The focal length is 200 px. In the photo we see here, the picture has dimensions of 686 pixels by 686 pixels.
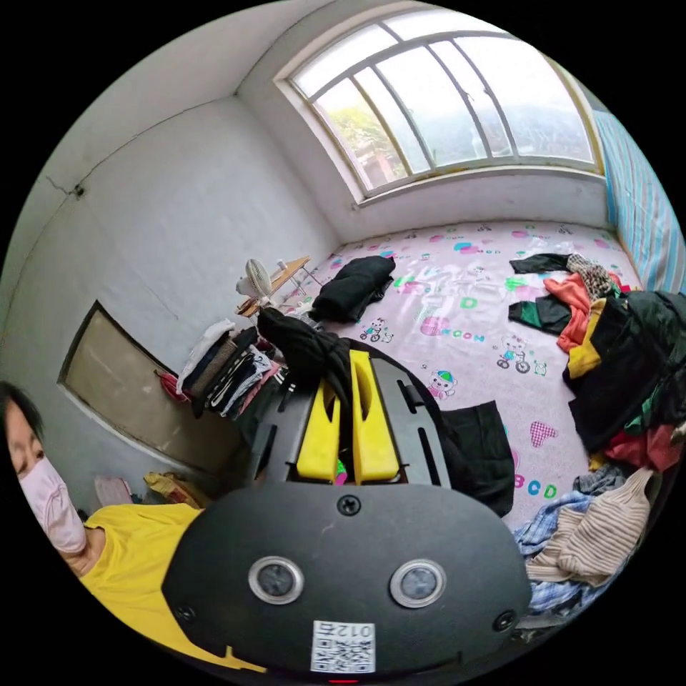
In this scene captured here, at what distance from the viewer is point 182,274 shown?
1.365 m

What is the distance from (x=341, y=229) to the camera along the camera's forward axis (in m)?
2.377

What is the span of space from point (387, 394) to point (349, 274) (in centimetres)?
142.0

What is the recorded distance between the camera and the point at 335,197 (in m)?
1.994

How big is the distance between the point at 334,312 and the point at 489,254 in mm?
1129

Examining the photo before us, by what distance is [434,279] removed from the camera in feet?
3.760

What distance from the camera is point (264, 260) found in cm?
190.2

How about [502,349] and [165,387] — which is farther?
[165,387]

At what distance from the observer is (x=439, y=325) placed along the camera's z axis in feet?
2.937

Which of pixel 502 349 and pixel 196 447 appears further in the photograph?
pixel 196 447

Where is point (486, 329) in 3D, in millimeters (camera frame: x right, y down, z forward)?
(641, -89, 740)

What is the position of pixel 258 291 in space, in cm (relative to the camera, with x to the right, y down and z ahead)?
(-49.0, -34.6, 110.4)

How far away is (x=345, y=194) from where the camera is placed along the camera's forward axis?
190.0cm

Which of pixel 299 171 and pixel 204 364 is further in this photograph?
pixel 299 171

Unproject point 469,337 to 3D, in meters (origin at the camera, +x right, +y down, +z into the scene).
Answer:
(0.559, -0.051, 0.762)

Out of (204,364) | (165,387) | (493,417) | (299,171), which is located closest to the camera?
(493,417)

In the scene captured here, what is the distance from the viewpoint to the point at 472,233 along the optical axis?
1288 mm

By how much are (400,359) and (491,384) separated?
0.408 metres

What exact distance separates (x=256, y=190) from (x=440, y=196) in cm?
185.3

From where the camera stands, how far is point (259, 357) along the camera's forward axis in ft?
3.395

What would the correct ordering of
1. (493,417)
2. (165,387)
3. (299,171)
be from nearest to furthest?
(493,417), (165,387), (299,171)

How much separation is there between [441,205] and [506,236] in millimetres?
710

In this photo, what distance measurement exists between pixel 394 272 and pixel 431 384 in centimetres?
100.7
